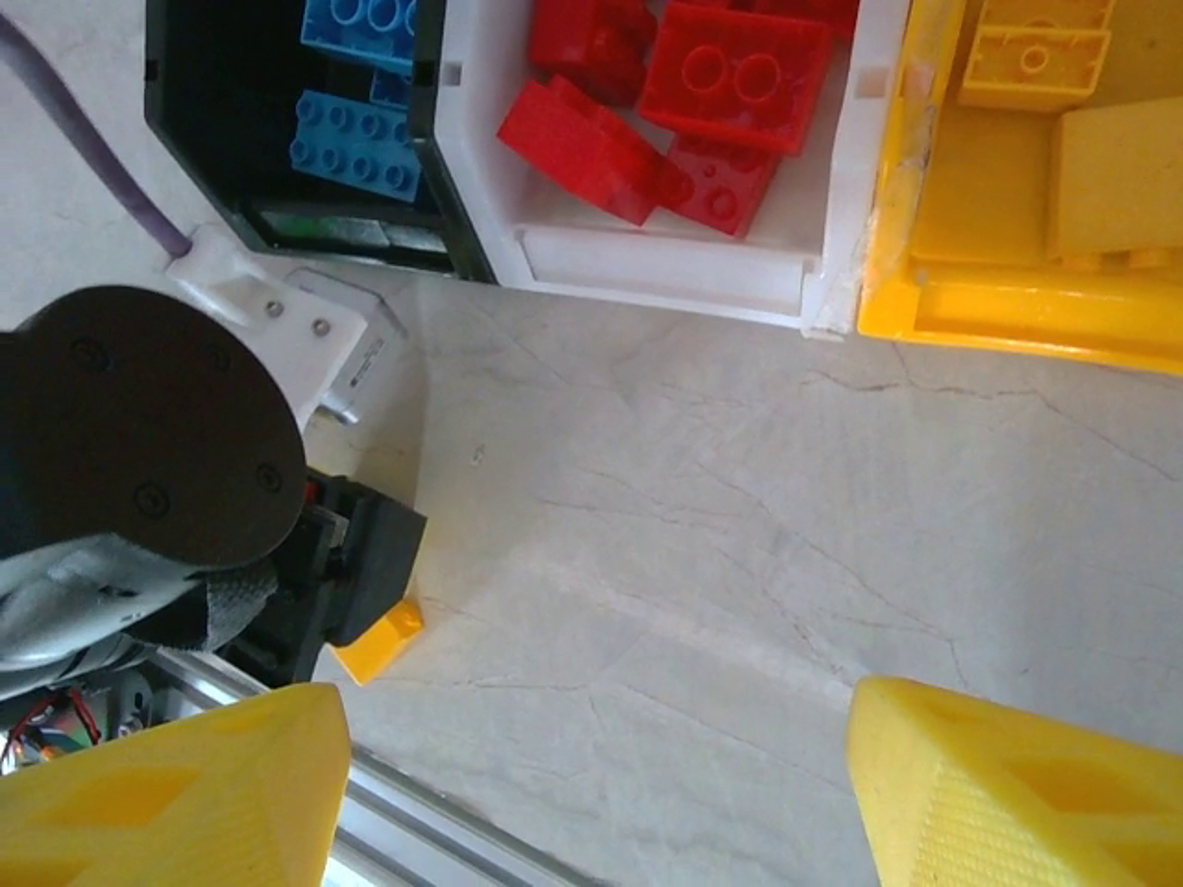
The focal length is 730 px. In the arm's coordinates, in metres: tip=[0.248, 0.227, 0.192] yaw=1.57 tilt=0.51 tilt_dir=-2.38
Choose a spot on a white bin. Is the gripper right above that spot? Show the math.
White bin: pixel (647, 259)
Going straight down, the gripper lands at: (776, 497)
Gap right in the image ~ -0.035 m
Gap up in the image ~ 0.080 m
Image right, in the arm's axes = (cos(yaw), sin(yaw)) = (cos(1.57), sin(1.57)) = (0.001, 1.000)
Image up, in the arm's axes = (-sin(yaw), cos(yaw)) = (-1.000, 0.001)
Move = gap right * image right + gap up * image up = -0.035 * (0.001, 1.000) + 0.080 * (-1.000, 0.001) = (-0.080, -0.035) m
New position = tip + move = (0.248, 0.227) + (-0.080, -0.035) = (0.168, 0.192) m
Distance to move = sqrt((-0.080)**2 + (-0.035)**2) = 0.087 m
Lined up (within 0.02 m)? 0.087 >= 0.02, so no
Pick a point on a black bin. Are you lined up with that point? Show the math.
Black bin: pixel (231, 74)
Going straight down, the gripper lands at: (776, 497)
Gap right in the image ~ -0.193 m
Gap up in the image ~ 0.158 m
Image right, in the arm's axes = (cos(yaw), sin(yaw)) = (cos(1.57), sin(1.57)) = (0.001, 1.000)
Image up, in the arm's axes = (-sin(yaw), cos(yaw)) = (-1.000, 0.001)
Move = gap right * image right + gap up * image up = -0.193 * (0.001, 1.000) + 0.158 * (-1.000, 0.001) = (-0.158, -0.193) m
New position = tip + move = (0.248, 0.227) + (-0.158, -0.193) = (0.090, 0.034) m
Distance to move = sqrt((-0.158)**2 + (-0.193)**2) = 0.249 m
Lined up (within 0.02 m)? 0.249 >= 0.02, so no
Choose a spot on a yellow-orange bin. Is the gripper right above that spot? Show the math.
Yellow-orange bin: pixel (999, 315)
Going straight down, the gripper lands at: (776, 497)
Gap right in the image ~ 0.063 m
Gap up in the image ~ 0.059 m
Image right, in the arm's axes = (cos(yaw), sin(yaw)) = (cos(1.57), sin(1.57)) = (0.001, 1.000)
Image up, in the arm's axes = (-sin(yaw), cos(yaw)) = (-1.000, 0.001)
Move = gap right * image right + gap up * image up = 0.063 * (0.001, 1.000) + 0.059 * (-1.000, 0.001) = (-0.059, 0.063) m
New position = tip + move = (0.248, 0.227) + (-0.059, 0.063) = (0.189, 0.290) m
Distance to move = sqrt((-0.059)**2 + 0.063**2) = 0.086 m
Lined up (within 0.02 m)? 0.086 >= 0.02, so no
